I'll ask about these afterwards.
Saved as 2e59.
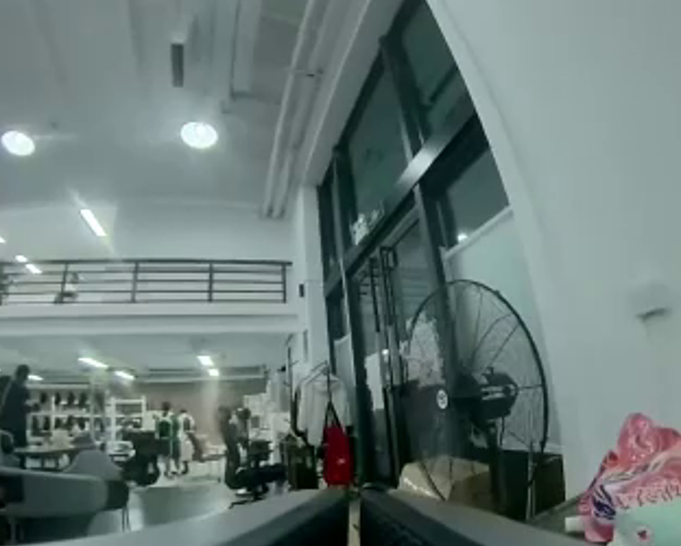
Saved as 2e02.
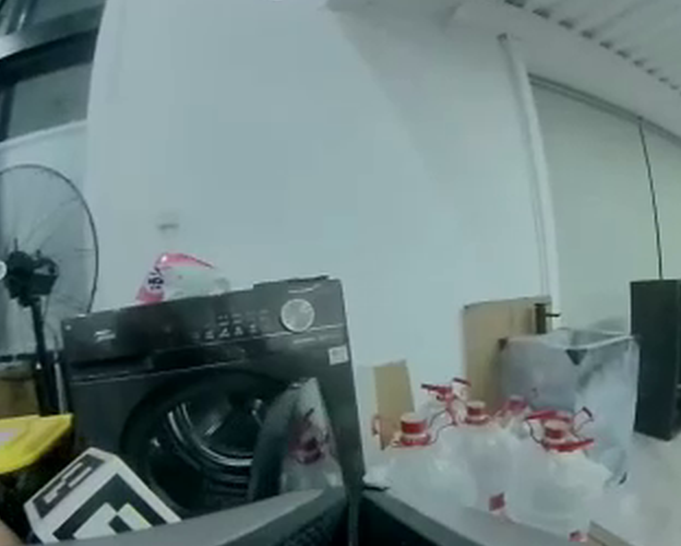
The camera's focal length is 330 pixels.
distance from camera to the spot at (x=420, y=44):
1.75m.
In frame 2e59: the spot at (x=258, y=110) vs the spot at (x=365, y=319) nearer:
The spot at (x=365, y=319).
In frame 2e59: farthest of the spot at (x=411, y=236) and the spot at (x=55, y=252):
The spot at (x=55, y=252).
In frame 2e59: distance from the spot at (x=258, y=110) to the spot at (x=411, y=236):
3.45m.
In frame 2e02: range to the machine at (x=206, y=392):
0.61m.
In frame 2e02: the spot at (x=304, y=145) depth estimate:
1.55m.
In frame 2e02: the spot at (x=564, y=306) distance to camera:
2.11m.
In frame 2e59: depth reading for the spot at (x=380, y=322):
2.98m.
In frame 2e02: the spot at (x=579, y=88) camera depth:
2.27m.
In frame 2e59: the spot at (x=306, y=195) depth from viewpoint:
5.55m.
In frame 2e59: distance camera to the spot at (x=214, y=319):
5.24m.
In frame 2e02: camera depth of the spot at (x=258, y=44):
1.54m.
